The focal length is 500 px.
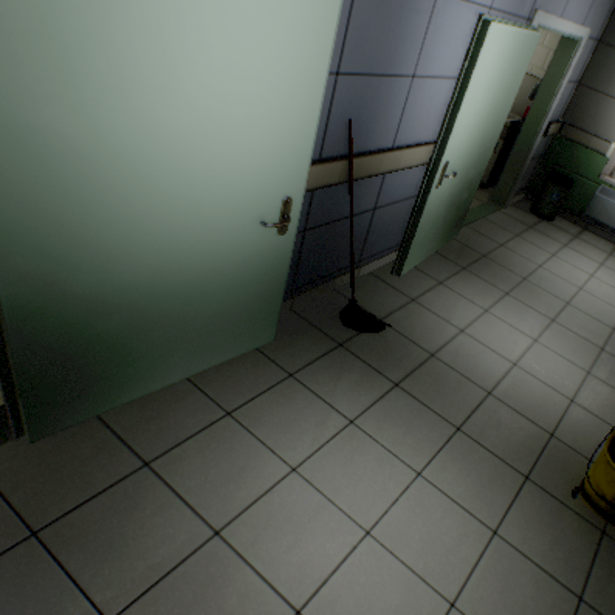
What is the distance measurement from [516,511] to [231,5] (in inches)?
108

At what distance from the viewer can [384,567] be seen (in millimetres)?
2227

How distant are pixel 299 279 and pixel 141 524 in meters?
1.92

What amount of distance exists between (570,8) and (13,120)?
17.0 feet

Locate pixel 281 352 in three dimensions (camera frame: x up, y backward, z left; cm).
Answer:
(-31, -332, 15)

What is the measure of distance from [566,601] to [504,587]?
33 centimetres

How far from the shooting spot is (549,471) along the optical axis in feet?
9.37

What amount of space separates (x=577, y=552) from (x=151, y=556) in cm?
213

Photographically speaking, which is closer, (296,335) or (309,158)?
(309,158)

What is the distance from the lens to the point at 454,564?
2.28 meters

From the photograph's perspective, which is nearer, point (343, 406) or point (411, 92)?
point (343, 406)

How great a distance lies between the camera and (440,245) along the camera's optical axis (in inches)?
196

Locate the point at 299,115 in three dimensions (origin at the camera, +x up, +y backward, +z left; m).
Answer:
(0.90, -2.43, 0.01)

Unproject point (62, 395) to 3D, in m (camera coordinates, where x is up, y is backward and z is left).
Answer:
(-0.41, -2.43, 1.08)

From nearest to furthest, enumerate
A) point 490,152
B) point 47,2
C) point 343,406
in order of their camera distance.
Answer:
point 47,2
point 343,406
point 490,152

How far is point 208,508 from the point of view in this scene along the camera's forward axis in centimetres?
235

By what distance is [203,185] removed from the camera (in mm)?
2292

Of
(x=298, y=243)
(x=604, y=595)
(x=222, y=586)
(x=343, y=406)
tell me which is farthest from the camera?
(x=298, y=243)

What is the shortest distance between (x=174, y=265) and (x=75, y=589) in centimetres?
137

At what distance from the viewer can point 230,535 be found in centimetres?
226

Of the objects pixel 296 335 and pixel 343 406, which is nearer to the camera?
pixel 343 406

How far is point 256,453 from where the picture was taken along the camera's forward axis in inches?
104

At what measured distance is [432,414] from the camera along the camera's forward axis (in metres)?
3.09
